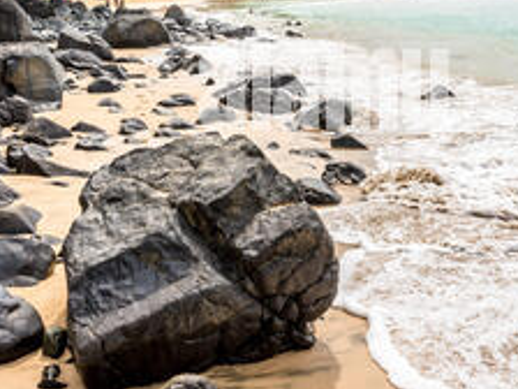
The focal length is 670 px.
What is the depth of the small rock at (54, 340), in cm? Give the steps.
Edge pixels: (54, 326), (54, 359)
True size ≈ 21.5 cm
Size in the image = 359 - 326 = 33 px
Distance from the camera = focal length × true size / size in the image = 670 × 21.5 / 33 = 436.5 cm
